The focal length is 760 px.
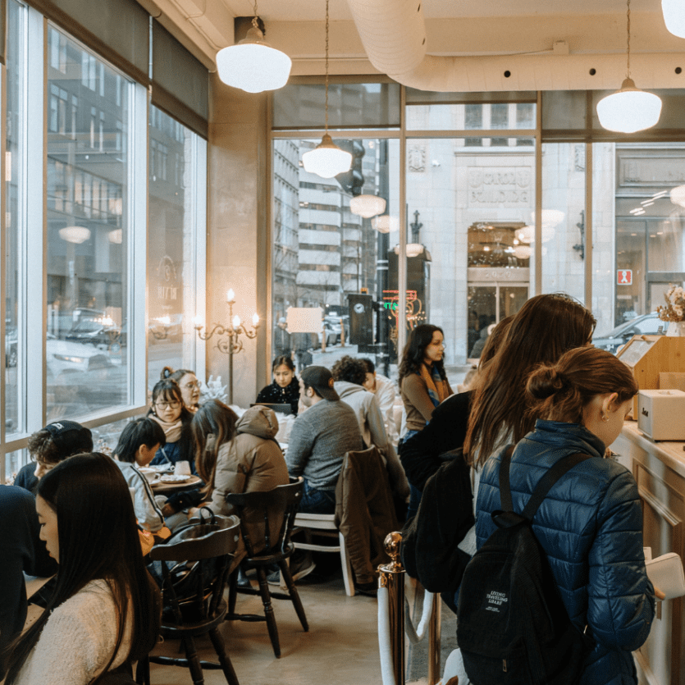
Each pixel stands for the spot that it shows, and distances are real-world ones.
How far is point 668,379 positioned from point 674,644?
3.40 feet

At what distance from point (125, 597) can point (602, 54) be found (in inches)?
245

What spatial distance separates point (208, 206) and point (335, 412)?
3581 mm

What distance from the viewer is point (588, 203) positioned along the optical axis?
7284mm

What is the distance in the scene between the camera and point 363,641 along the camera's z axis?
12.3 feet

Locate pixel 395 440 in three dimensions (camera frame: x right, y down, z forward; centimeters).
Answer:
(46, 85, 653)

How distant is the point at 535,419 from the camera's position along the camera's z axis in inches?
72.7

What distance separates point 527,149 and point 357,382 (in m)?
3.53

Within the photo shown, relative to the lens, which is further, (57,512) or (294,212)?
(294,212)

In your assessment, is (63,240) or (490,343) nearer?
(490,343)

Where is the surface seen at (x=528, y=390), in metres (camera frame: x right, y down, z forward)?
(0.42, 0.11, 1.69)

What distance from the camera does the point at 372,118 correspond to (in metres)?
7.45

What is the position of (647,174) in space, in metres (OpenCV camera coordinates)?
(2.95, -1.63, 7.30)

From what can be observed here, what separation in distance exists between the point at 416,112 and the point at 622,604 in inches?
260

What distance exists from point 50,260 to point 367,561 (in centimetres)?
260

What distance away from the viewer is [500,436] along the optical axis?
1874 mm

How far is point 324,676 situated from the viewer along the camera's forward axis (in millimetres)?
3374

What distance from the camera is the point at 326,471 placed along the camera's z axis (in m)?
4.57

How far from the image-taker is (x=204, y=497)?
4046 millimetres

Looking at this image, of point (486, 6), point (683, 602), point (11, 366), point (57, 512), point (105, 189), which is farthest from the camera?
point (486, 6)

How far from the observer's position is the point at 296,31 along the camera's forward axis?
23.3ft

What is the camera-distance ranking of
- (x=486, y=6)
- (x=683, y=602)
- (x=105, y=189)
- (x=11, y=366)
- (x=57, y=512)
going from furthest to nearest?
1. (x=486, y=6)
2. (x=105, y=189)
3. (x=11, y=366)
4. (x=683, y=602)
5. (x=57, y=512)

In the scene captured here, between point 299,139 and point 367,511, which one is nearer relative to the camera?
point 367,511
